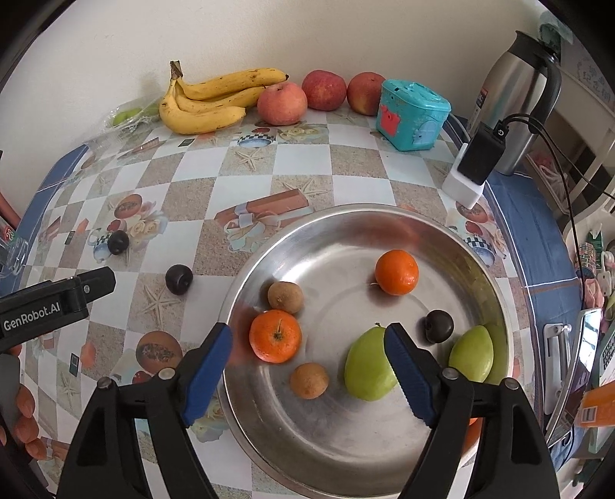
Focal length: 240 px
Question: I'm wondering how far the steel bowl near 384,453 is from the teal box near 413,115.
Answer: 34.2 cm

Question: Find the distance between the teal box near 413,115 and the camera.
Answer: 22.1 cm

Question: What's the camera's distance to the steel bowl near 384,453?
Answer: 12.8 cm

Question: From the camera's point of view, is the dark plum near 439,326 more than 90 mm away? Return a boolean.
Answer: true

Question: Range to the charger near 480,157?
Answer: 18.6 cm

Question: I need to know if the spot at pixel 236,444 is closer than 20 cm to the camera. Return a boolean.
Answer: true

